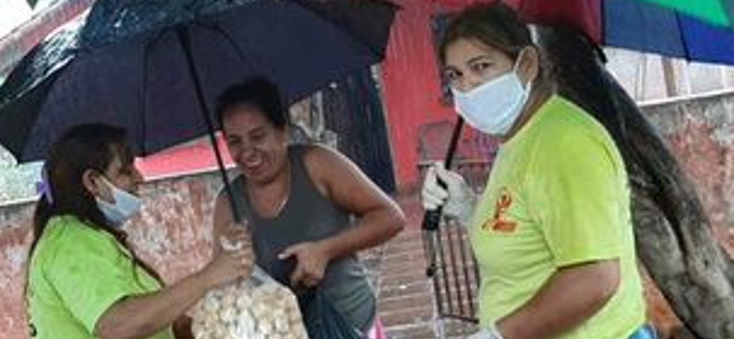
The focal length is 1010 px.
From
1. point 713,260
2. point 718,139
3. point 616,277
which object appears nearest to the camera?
point 616,277

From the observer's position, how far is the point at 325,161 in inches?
108

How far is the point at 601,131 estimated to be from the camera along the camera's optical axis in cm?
220

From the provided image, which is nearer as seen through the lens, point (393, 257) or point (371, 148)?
point (393, 257)

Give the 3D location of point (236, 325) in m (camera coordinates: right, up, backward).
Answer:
(-0.30, -0.36, -2.31)

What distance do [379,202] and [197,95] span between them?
1.97 feet

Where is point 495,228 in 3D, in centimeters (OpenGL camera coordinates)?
(28, -13, -223)

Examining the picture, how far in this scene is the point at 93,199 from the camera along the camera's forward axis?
2.33 meters

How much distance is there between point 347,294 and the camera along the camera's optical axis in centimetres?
275

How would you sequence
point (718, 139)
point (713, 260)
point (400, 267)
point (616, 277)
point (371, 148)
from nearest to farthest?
point (616, 277) < point (713, 260) < point (718, 139) < point (400, 267) < point (371, 148)

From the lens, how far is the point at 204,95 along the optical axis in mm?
2892

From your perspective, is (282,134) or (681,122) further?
(681,122)

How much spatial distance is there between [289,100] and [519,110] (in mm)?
1028

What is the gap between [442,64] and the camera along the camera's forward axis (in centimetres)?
242

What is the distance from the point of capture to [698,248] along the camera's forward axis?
8.31ft

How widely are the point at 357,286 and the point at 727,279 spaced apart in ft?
3.12

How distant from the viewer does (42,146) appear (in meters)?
2.78

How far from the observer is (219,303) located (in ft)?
7.62

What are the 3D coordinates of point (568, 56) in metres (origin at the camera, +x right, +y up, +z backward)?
(0.51, 0.28, -2.60)

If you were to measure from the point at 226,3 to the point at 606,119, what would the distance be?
0.98 meters

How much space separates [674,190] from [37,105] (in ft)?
5.60

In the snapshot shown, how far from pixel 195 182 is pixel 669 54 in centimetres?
381

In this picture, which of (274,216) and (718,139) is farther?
(718,139)
